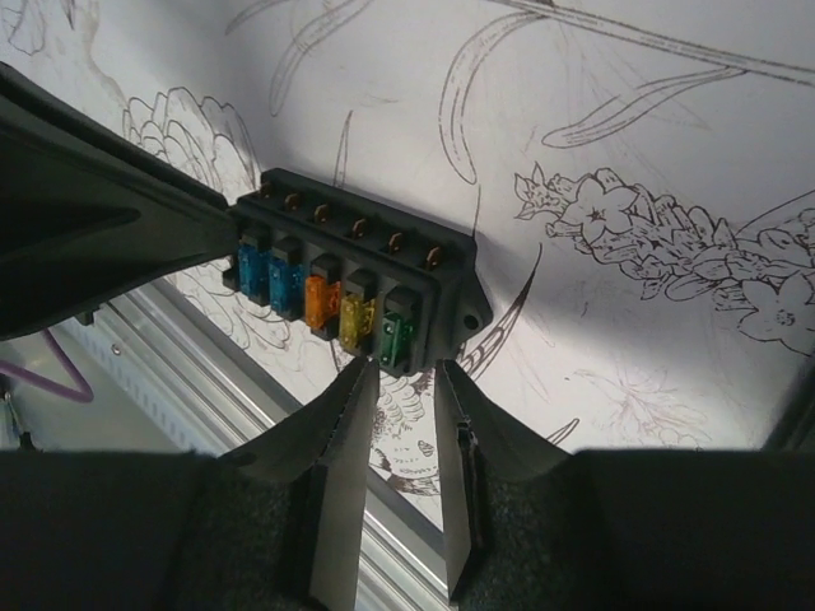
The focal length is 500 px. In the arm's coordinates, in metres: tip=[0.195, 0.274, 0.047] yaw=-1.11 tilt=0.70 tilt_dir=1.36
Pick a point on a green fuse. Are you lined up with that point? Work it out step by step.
Green fuse: at (397, 331)
Going straight down, the gripper lands at: (411, 353)
Error right in the picture ≈ -0.004 m
Error up in the picture ≈ 0.008 m
Picture right, in the arm's axes = (cos(yaw), sin(yaw)) = (cos(-1.11), sin(-1.11)) = (0.445, -0.896)
Picture up, in the arm's axes = (-sin(yaw), cos(yaw)) = (0.896, 0.445)
Move = error right × picture right + error up × picture up = -0.004 × (0.445, -0.896) + 0.008 × (0.896, 0.445) = (0.005, 0.007) m
New position = tip + move = (0.195, 0.274) + (0.005, 0.007) = (0.200, 0.281) m
Distance to move = √(0.005² + 0.007²) = 0.009 m
Lined up (within 0.02 m)? 0.009 < 0.02, so yes
